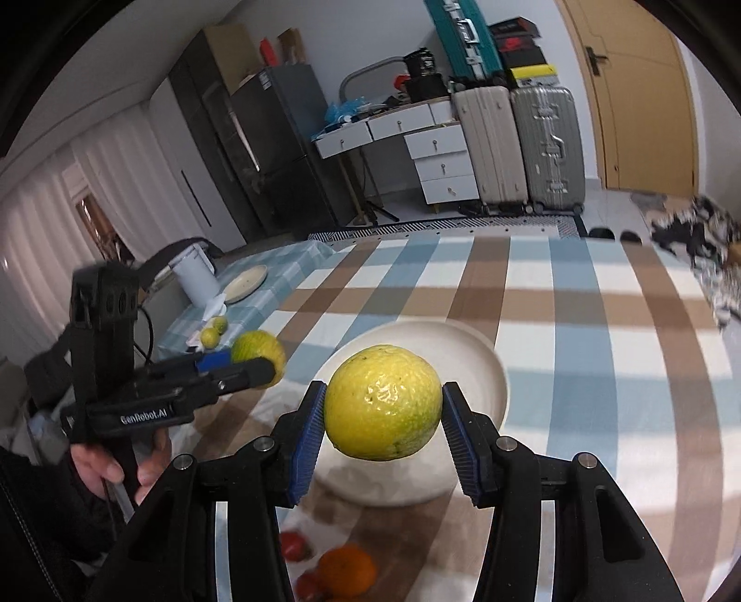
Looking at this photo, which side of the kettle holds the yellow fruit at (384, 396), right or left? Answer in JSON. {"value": "right"}
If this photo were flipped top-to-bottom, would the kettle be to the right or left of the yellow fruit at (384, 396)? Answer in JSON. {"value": "left"}
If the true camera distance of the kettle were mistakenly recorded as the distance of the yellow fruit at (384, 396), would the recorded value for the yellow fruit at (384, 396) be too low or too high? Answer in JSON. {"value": "too high"}
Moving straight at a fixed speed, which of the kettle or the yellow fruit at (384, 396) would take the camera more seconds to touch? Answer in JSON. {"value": "the kettle"}
